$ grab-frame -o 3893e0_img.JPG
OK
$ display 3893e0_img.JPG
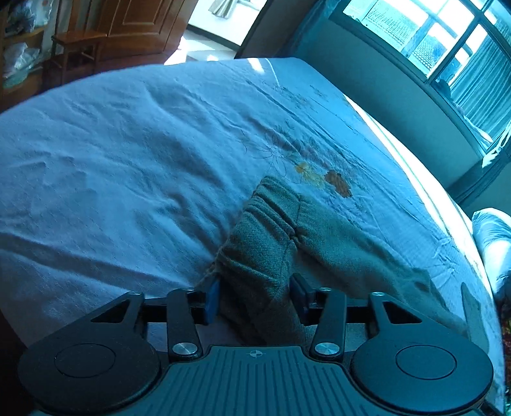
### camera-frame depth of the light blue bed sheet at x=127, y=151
21.8 cm

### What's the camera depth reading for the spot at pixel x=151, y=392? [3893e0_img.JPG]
4.1 cm

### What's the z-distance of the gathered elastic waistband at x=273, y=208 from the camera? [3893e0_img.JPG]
20.7 cm

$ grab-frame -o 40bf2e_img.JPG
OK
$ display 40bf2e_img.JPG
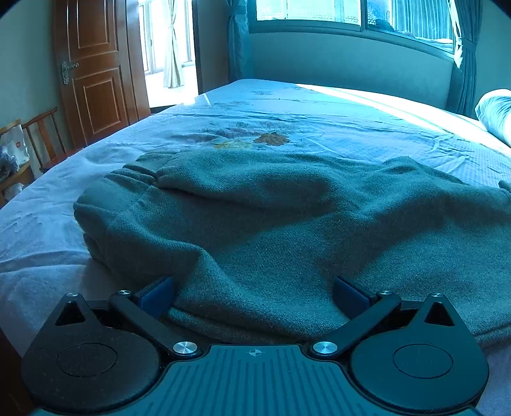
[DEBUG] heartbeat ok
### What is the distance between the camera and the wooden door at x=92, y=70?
129.4 cm

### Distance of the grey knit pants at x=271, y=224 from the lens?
17.5 cm

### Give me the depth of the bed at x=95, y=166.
32.2 cm

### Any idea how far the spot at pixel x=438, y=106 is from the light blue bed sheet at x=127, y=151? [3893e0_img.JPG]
189.0 cm

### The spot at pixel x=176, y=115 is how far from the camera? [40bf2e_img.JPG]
53.1 cm

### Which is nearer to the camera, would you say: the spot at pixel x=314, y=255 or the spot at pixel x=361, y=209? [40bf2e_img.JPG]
the spot at pixel x=314, y=255

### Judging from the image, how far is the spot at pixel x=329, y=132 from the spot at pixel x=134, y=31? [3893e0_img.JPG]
176.5 cm

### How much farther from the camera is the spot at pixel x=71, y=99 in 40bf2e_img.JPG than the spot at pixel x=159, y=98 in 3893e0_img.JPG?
92.6 cm

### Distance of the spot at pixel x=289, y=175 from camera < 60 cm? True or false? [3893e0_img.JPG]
true

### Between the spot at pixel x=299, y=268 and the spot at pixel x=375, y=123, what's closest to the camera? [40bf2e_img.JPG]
the spot at pixel x=299, y=268

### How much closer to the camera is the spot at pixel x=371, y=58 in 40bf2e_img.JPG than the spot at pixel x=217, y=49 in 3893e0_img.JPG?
123.8 cm

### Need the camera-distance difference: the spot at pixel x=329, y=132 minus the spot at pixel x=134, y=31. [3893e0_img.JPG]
-75.5 cm

